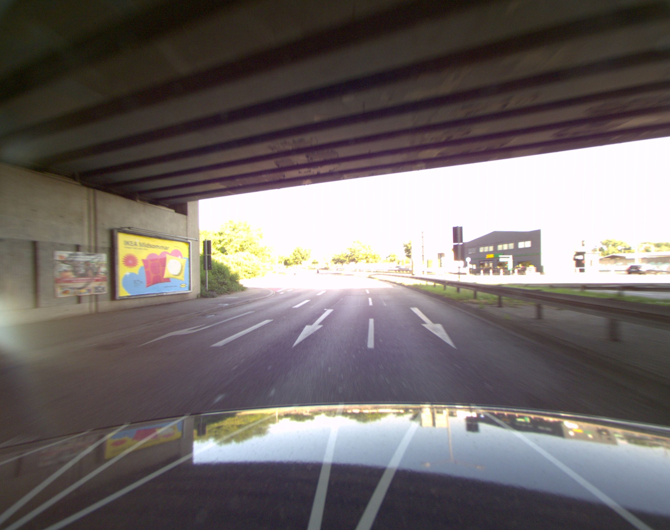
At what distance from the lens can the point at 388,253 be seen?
231 feet

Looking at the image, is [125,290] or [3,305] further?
[125,290]

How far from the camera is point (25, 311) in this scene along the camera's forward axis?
7.66 metres

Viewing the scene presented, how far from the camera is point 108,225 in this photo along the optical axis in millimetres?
10002

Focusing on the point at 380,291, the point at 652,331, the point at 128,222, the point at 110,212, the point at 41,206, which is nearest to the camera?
the point at 652,331

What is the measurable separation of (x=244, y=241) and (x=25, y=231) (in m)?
55.0

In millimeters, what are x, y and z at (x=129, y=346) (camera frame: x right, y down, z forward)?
(-5066, 2023, 6436)

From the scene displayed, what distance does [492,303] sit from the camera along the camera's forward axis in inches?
371

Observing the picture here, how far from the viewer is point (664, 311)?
289 inches

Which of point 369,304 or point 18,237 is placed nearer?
point 18,237

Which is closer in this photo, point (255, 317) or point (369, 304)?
point (255, 317)

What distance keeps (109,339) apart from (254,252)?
56.5 metres

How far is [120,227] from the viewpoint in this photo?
34.4 feet

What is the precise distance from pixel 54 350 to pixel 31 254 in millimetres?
4227

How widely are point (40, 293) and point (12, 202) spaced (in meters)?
2.63

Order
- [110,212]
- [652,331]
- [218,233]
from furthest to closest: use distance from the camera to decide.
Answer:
[218,233], [110,212], [652,331]

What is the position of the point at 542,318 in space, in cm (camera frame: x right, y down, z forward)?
(521, 136, 622)

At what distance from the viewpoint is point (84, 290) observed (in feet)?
29.7

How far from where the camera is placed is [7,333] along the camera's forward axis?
7.07 m

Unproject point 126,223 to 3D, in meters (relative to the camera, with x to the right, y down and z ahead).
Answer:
(-8.41, -1.62, 10.69)

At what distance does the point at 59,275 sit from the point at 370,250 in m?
49.5

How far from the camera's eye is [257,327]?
8073 millimetres

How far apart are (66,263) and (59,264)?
0.20m
